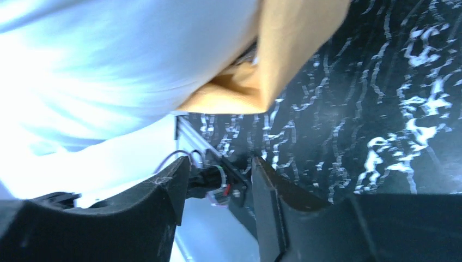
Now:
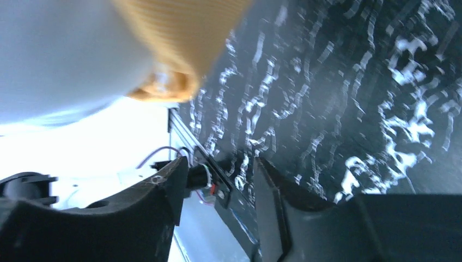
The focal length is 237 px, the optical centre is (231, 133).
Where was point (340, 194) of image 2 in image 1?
[363, 173]
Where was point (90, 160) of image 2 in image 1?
[99, 168]
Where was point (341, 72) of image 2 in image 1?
[361, 63]
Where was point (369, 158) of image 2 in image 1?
[390, 136]
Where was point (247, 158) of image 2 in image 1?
[264, 153]
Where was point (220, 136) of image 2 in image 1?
[235, 135]
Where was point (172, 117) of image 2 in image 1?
[180, 125]
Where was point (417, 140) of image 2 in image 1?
[436, 113]
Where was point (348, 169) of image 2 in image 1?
[371, 149]
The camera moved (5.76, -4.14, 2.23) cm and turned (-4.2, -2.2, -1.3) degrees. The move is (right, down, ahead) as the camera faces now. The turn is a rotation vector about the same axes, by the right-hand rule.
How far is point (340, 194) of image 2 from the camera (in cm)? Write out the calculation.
Match in image 1: (363, 173)
Lens distortion: small
Without the rotation = (363, 173) rotated by (4.2, 2.2, 1.3) degrees = (373, 159)
Shift in y = 159 - 194 = -35 px
Pixels from centre = 159 - 133 = 26 px
Depth = (focal length * move down - pixels from centre * move ahead) / shift = (237 * (-4.14) - 26 * 2.23) / (-35) = (-981.18 - 57.98) / (-35) = -1039.16 / (-35) = 29.7 cm
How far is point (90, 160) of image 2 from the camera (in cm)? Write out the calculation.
Match in image 1: (99, 168)
Lens distortion: small
Without the rotation = (99, 168) rotated by (4.2, 2.2, 1.3) degrees = (111, 147)
Shift in x = 111 - 90 = 21 px
Pixels from centre = 111 - 231 = -120 px
Depth = (focal length * move right - pixels from centre * move ahead) / shift = (237 * 5.76 - (-120) * 2.23) / 21 = (1365.12 - (-267.6)) / 21 = 1632.72 / 21 = 77.7 cm
